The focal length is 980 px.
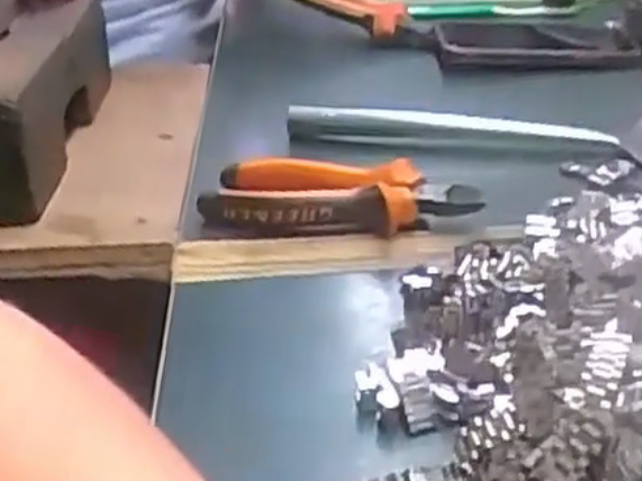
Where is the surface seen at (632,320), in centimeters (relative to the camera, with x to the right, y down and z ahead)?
(12.1, 3.1, 37.9)

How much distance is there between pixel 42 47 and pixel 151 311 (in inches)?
8.40

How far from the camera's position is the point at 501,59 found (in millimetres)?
779

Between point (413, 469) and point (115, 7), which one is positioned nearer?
point (413, 469)

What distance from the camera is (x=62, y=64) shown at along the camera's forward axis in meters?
0.653

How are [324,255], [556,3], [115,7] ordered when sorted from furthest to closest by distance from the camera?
[115,7] → [556,3] → [324,255]

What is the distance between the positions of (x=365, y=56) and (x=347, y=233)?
1.186 feet

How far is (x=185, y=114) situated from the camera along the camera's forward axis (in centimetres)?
73.3

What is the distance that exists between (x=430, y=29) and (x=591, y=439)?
603 mm

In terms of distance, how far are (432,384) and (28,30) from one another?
0.416 m

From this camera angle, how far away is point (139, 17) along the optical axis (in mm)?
1148

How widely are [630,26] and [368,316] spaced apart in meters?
0.460

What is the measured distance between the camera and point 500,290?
44.1 cm

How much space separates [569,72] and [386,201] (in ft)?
1.059

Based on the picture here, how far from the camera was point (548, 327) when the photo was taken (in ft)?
1.286

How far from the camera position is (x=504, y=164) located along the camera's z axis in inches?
25.05

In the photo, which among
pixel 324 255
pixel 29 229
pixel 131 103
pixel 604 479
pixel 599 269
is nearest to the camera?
pixel 604 479

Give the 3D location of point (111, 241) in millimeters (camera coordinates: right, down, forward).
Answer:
(-121, 0, 566)

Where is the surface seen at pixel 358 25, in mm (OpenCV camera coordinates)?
(34, -193, 869)

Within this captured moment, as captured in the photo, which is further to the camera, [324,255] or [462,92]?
[462,92]

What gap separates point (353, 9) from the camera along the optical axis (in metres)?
0.869

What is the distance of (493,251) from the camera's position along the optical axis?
0.466 meters

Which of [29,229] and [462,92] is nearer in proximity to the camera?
[29,229]
